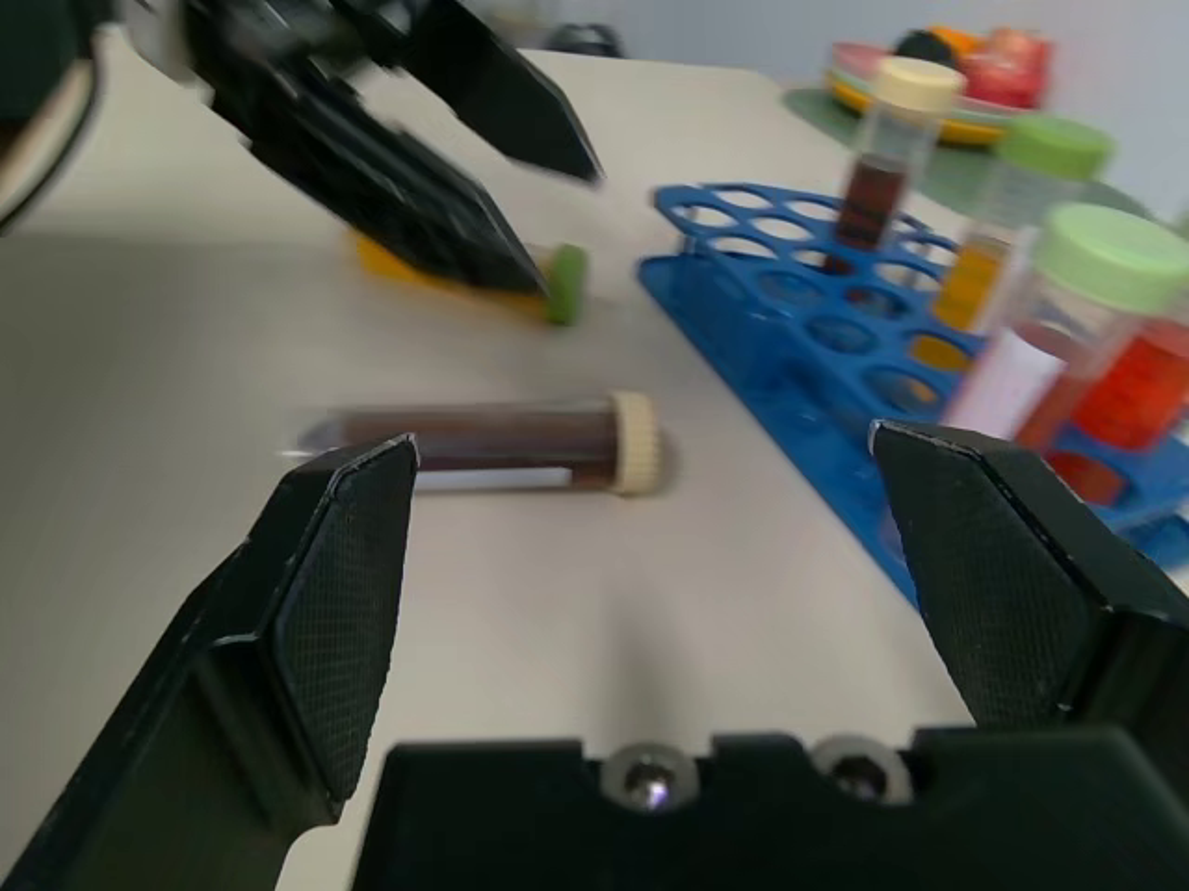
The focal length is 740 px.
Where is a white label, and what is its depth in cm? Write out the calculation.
Location: (1013, 375)
Endpoints: (972, 370), (1031, 411)
Size in the image = √((1031 - 972)² + (411 - 370)²) = 72 px
Physical size ≈ 1.8 cm
Distance from the camera = focal length · physical size / size in the image = 740 · 1.8 / 72 = 18.5 cm
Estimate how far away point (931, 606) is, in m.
0.089
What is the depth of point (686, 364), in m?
0.303
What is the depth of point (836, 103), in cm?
66.4
